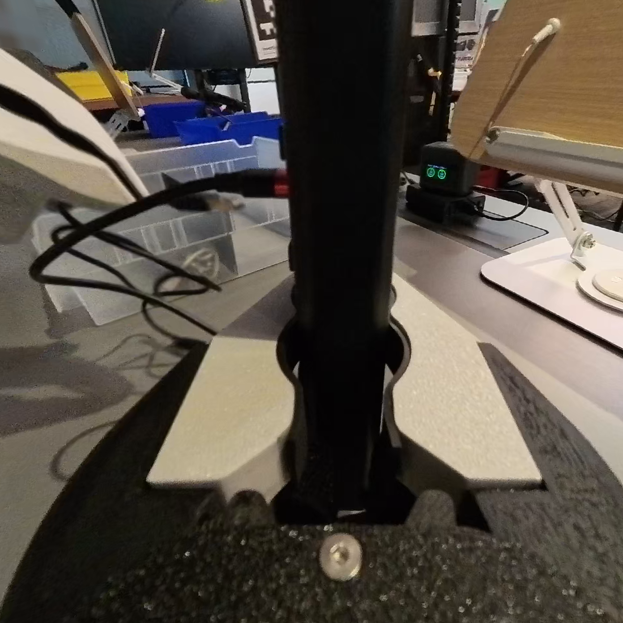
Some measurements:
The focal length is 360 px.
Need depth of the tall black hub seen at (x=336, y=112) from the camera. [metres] 0.066 meters.
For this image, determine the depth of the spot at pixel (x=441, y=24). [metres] 0.738 meters.
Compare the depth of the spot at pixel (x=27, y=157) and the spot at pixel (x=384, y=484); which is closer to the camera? The spot at pixel (x=27, y=157).
